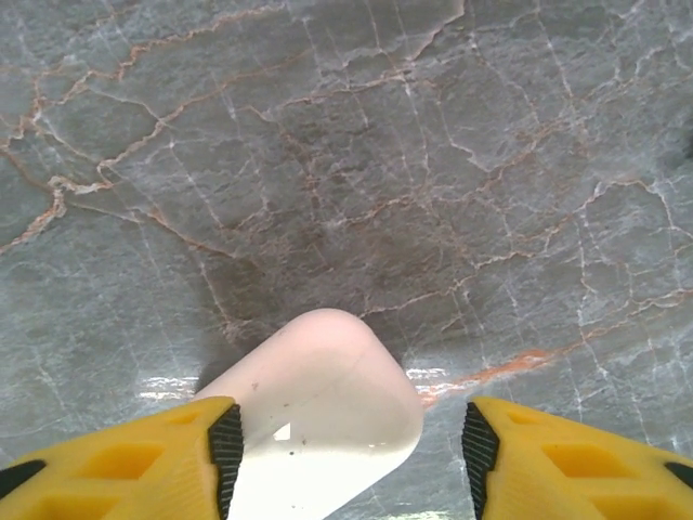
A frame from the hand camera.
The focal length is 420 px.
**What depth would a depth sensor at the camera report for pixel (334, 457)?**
0.097 m

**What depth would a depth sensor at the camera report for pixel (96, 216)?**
0.103 m

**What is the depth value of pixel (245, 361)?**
0.104 m

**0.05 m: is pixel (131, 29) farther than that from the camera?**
Yes

